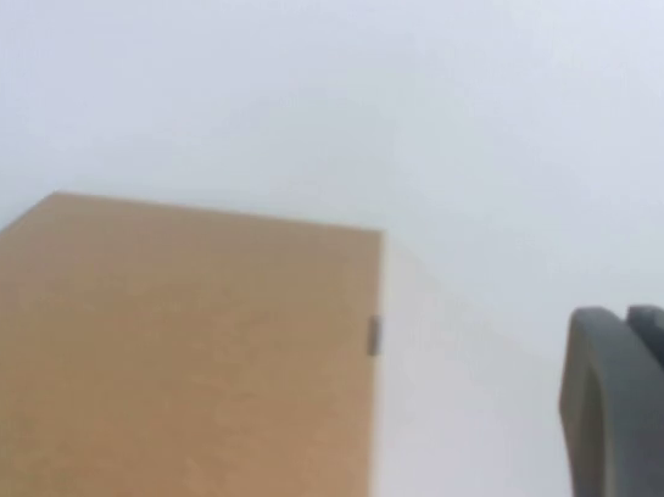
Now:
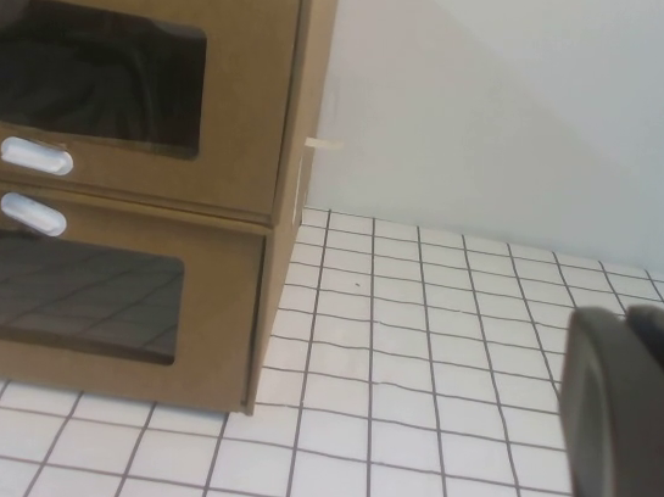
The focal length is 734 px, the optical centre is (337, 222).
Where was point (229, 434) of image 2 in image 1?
out of view
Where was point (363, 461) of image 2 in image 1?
out of view
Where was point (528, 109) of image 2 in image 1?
hidden
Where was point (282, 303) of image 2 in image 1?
out of view
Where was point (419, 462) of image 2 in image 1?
out of view
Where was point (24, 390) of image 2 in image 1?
out of view
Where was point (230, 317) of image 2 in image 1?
out of view
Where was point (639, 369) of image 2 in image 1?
on the gripper
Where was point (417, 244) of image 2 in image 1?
out of view
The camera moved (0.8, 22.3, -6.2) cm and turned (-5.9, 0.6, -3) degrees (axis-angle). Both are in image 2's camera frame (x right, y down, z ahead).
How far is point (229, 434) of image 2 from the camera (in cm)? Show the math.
In image 1: out of view, so can't triangulate
Depth by eye ≈ 48.9 cm
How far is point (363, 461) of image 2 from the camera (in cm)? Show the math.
In image 1: out of view, so can't triangulate
Depth by eye ≈ 48.9 cm
